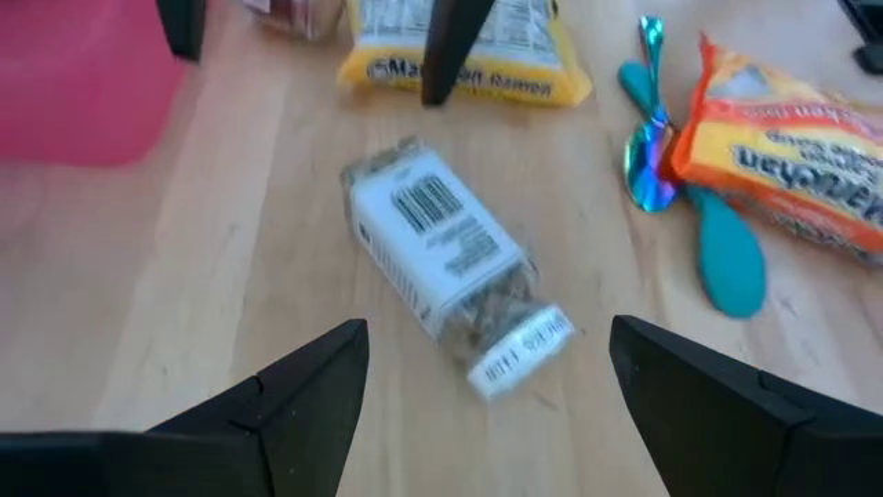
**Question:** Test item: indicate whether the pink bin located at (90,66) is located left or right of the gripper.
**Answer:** Left.

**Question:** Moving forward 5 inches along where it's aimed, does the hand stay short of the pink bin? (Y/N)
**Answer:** N.

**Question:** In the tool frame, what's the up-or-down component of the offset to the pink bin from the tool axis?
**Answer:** Up 2.5 inches.

